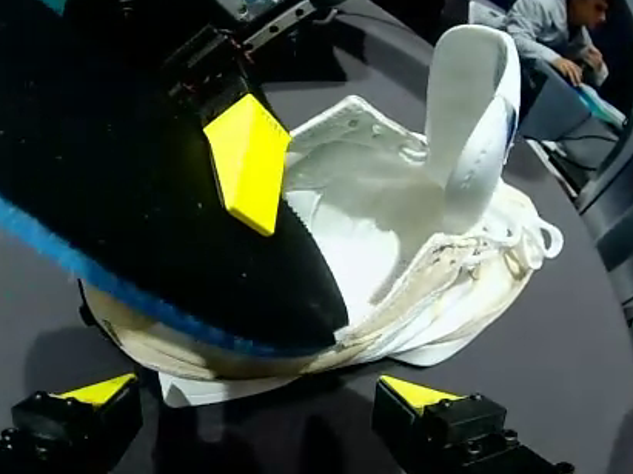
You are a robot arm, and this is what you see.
> how far away is the point at (298, 405) from the camera in this shot
In cm, please. Digits only.
16.6
> The point at (247, 428) to the point at (298, 405), how far, in cm? Digits only.
3.2
> Distance of the point at (37, 320) relative to the point at (271, 245), in cm? Digits only.
19.0
> Guess how far the point at (125, 473) is from the lens. In cm, please. Digits only.
12.3
